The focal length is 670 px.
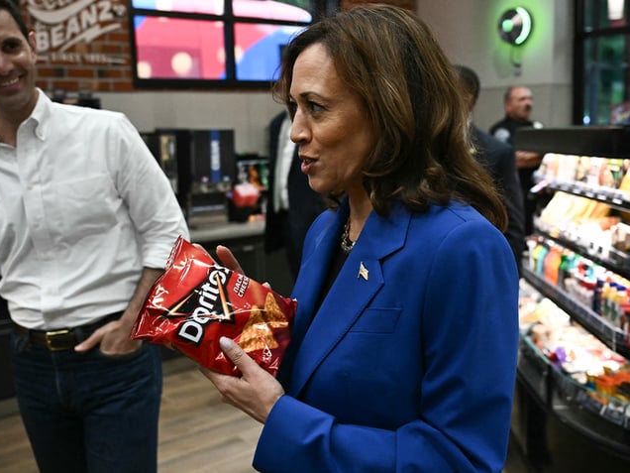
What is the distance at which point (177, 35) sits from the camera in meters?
5.78

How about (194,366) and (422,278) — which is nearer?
(422,278)

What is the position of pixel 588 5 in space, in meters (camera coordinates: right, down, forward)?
(2.95, -2.49, 7.25)

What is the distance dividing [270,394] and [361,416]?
0.16 metres

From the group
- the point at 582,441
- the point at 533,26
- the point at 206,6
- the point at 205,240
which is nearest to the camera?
the point at 582,441

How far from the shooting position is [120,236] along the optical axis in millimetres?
1906

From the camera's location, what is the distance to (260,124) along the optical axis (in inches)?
245

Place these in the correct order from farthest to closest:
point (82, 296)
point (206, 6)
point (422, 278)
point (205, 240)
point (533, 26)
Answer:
point (533, 26) → point (206, 6) → point (205, 240) → point (82, 296) → point (422, 278)

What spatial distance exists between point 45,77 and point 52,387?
151 inches

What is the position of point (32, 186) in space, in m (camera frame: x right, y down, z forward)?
(-0.78, -0.14, 1.84)

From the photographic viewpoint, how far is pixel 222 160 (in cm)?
528

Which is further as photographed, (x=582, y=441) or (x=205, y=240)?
(x=205, y=240)

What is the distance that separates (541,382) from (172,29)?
13.8ft

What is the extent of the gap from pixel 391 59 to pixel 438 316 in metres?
0.42

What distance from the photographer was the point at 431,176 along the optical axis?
3.72ft

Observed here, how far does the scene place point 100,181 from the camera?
186cm

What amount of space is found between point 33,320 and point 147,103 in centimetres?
397

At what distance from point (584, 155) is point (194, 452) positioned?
249cm

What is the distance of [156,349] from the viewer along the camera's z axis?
6.39ft

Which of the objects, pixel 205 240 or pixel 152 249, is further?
pixel 205 240

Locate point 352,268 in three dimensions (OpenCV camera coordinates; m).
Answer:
(0.06, 0.06, 1.17)

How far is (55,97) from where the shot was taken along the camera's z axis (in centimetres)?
437

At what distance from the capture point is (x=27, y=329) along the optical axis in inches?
74.0
